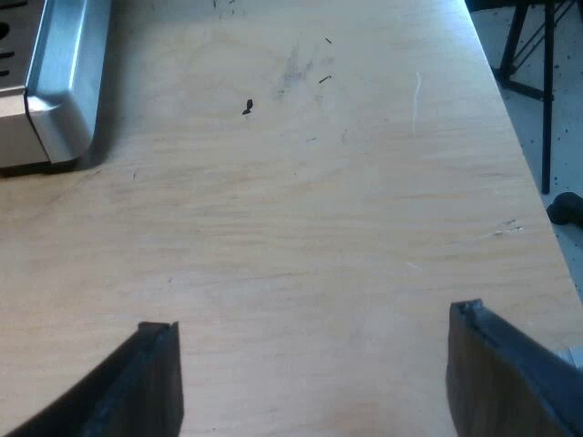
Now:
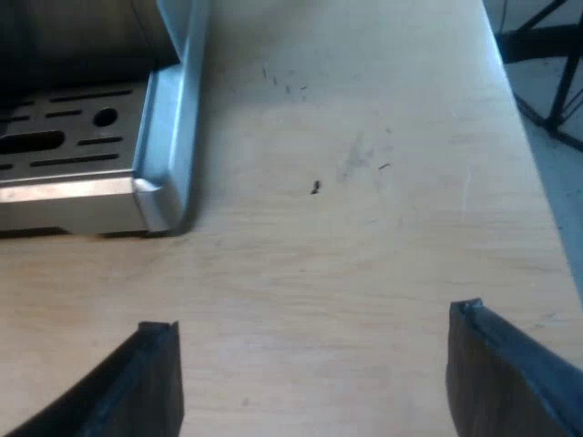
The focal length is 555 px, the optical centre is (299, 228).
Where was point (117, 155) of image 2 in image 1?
[8, 71]
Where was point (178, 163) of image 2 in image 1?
[82, 80]
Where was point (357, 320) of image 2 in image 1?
[297, 245]
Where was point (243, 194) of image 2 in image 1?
[164, 119]
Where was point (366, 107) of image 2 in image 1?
[302, 19]
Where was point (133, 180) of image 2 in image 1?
[26, 99]
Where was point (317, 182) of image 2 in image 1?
[249, 101]
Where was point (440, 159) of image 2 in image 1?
[386, 68]
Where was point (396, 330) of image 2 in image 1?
[342, 253]
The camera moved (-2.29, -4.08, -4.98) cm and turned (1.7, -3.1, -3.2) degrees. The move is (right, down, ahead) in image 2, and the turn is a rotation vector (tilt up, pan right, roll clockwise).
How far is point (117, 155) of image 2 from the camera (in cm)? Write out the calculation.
In image 1: (8, 71)
Lens distortion: small
With the camera's turn undone = (8, 71) rotated by (-1.7, 3.1, 3.2) degrees = (56, 78)
Disparity in y = 78 − 155 = -77 px
Pixels from centre = 78 − 228 = -150 px
Depth = (focal length × move down − pixels from centre × move ahead) / disparity = (555 × (-4.08) − (-150) × (-4.98)) / (-77) = (-2264.4 − 747) / (-77) = -3011.4 / (-77) = 39.1 cm
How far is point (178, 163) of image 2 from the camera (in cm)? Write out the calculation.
In image 1: (82, 80)
Lens distortion: small
With the camera's turn undone = (82, 80) rotated by (-1.7, 3.1, 3.2) degrees = (125, 89)
Disparity in y = 89 − 163 = -74 px
Pixels from centre = 89 − 228 = -139 px
Depth = (focal length × move down − pixels from centre × move ahead) / disparity = (555 × (-4.08) − (-139) × (-4.98)) / (-74) = (-2264.4 − 692.22) / (-74) = -2956.62 / (-74) = 40.0 cm
